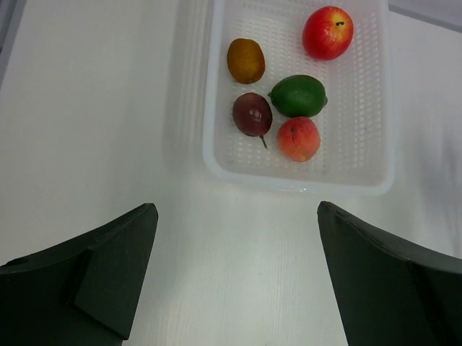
the green fruit @ 299,95 long side: 0.085 m
the brownish-orange fruit @ 246,58 camera depth: 0.419 m
the brownish-orange fruit @ 246,58 measured width: 0.056 m
distance the dark maroon fruit @ 253,114 to the brownish-orange fruit @ 246,58: 0.092 m
camera range to the red fruit @ 329,28: 0.430 m
the green fruit @ 299,95 aperture needed: 0.060 m
